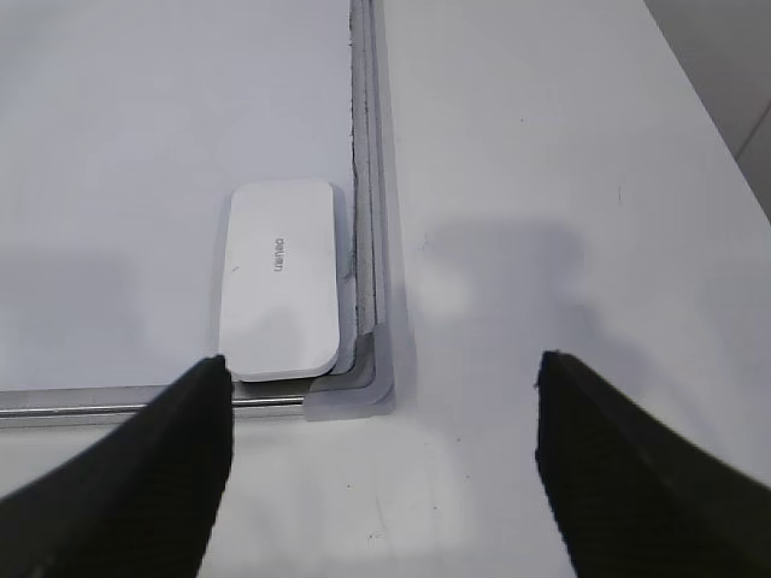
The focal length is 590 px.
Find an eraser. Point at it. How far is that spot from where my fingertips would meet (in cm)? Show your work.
Where the fingertips would meet: at (382, 391), depth ≈ 12.1 cm
Eraser: at (281, 279), depth ≈ 32.7 cm
Forward = object depth - fingertip depth = 32.7 - 12.1 = 20.6 cm
Right of the fingertips ≈ -5.8 cm
Down from the fingertips ≈ -1.8 cm
Straight-line distance = √(forward² + right² + down²) = √(20.6² + (-5.8)² + (-1.8)²) = 21.5 cm
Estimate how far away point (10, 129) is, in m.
0.435
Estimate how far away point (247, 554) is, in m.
0.273
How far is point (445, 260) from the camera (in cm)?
37.2
